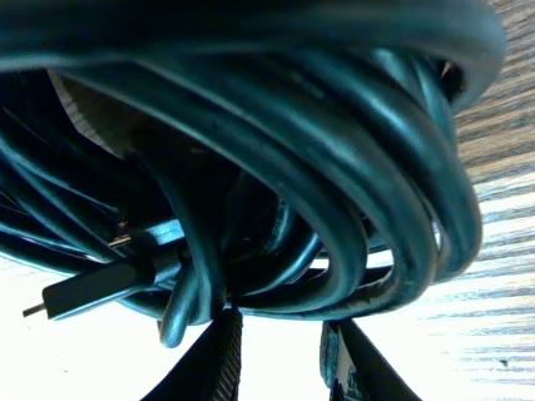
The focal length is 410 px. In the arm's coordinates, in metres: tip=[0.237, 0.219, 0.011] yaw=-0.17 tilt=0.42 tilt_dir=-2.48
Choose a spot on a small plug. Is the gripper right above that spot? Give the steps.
Small plug: at (95, 287)
Where the gripper would land: (310, 250)
Offset right in the picture ≈ -0.041 m
Offset up in the picture ≈ 0.010 m, after correcting for the viewing angle (in raw pixels, the point is below the landing spot)
Picture right, in the arm's axes = (cos(yaw), sin(yaw)) = (cos(-0.17), sin(-0.17)) = (0.986, -0.169)
Picture up, in the arm's axes = (-sin(yaw), cos(yaw)) = (0.169, 0.986)
Move = offset right · picture right + offset up · picture up = -0.041 · (0.986, -0.169) + 0.010 · (0.169, 0.986) = (-0.039, 0.017) m
Target = tip + move = (0.237, 0.219) + (-0.039, 0.017) = (0.198, 0.236) m
Length of the move = √((-0.039)² + 0.017²) = 0.043 m
Lined up (within 0.02 m)? 0.043 ≥ 0.02, so no
